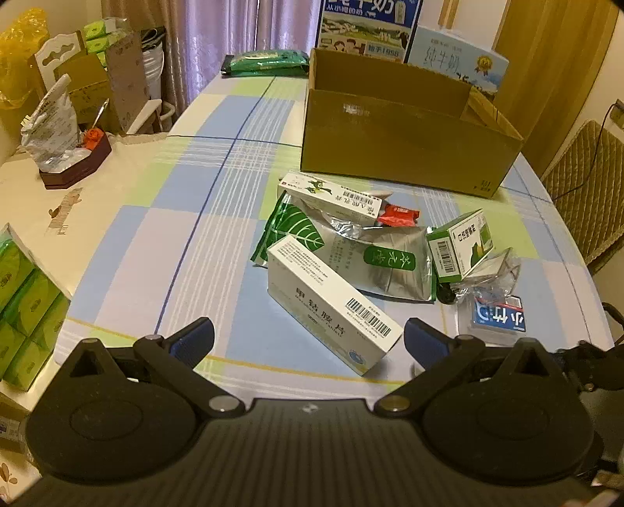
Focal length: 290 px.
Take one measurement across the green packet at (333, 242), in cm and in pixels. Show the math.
Actual size: about 18.4 cm
Opposite edges: (265, 226), (433, 267)
Size in the image = sqrt((433 - 265)^2 + (267 - 226)^2) = 173 px
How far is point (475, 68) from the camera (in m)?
0.545
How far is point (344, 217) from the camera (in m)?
0.344
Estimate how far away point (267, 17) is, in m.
1.151
